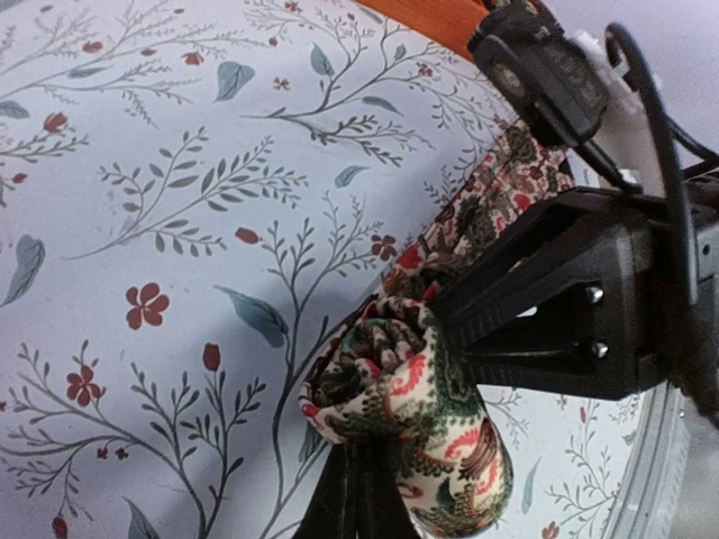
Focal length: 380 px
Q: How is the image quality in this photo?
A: The image is a little soft and grainy, but the main objects are easy to make out.
Q: Work out how far the spot at 71,127 is from the camera's viewpoint. Give it in cm. Tell me briefly.
A: Estimated at 12.5 centimetres.
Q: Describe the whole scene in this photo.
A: Black mechanical grippers are at a piece of patterned fabric in red, green and cream. Beneath it is a pale surface printed with red flowers, grey stems and blue-grey leaves. Black cables and a small black device are at the upper right.
Q: Is it the spot at 398,212 or the point located at 421,393 that's closer to the camera? Answer in a sentence.
A: The point located at 421,393 is nearer the lens.
Q: Which one is less deep in the scene, the spot at 597,467 or the spot at 618,411? Answer in a sentence.
A: It looks like the spot at 597,467 is nearer.
Q: Between the spot at 320,464 and the spot at 370,496, which is further from where the shot was taken? Answer in a sentence.
A: The more distant is the spot at 320,464.
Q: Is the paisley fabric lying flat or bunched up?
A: Bunched up and folded over
